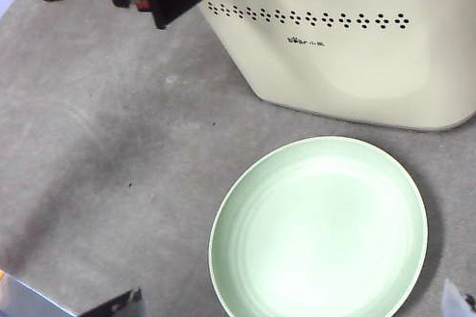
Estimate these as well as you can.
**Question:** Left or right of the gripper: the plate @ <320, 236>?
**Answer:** right

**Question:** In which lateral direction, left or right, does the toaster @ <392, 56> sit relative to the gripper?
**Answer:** right

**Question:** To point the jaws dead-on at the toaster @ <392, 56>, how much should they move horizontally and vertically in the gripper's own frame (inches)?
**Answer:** 2.7 inches to the right, then 2.6 inches up

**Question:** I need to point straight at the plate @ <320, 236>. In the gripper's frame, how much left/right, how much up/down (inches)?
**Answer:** 0.8 inches to the right, then 3.6 inches down

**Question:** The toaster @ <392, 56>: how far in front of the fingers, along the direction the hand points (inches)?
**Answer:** 8.8 inches

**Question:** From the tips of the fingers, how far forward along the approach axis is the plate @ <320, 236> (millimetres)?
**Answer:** 254 millimetres

